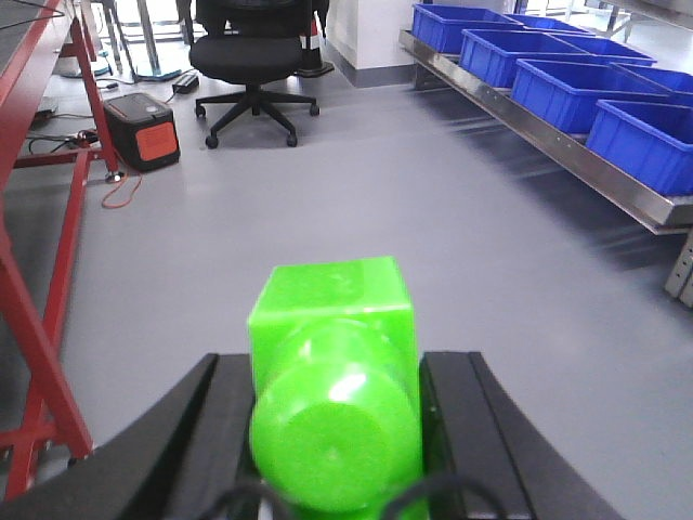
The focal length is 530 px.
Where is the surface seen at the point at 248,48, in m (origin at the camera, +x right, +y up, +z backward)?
(-0.377, 0.857, -2.452)

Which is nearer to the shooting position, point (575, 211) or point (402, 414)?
point (402, 414)

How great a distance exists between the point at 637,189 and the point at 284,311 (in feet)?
5.767

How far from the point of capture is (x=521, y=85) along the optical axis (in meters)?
2.074

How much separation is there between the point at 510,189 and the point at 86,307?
5.545ft

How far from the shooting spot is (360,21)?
2.946 m

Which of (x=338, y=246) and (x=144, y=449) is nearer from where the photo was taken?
(x=144, y=449)

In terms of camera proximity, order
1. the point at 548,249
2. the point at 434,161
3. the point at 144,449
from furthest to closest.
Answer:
the point at 434,161 → the point at 548,249 → the point at 144,449

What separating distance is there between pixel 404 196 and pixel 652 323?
98.7cm

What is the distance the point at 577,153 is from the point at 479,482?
193.6cm

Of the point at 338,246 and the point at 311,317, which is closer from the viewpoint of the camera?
the point at 311,317

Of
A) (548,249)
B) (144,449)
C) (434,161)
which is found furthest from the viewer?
(434,161)

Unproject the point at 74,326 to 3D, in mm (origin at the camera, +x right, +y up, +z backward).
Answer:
(-766, -272, -1605)

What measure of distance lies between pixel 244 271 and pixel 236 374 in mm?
1733

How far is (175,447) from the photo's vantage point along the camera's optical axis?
85 mm

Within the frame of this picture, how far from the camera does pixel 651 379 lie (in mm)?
1463

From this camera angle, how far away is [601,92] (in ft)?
6.022

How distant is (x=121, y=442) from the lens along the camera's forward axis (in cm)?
8.5

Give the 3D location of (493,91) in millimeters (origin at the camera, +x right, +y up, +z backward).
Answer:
(671, 596, -2214)

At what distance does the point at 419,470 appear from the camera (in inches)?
3.54

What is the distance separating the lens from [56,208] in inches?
83.54

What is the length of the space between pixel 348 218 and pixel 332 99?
1.194 meters

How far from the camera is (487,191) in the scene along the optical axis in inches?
88.60
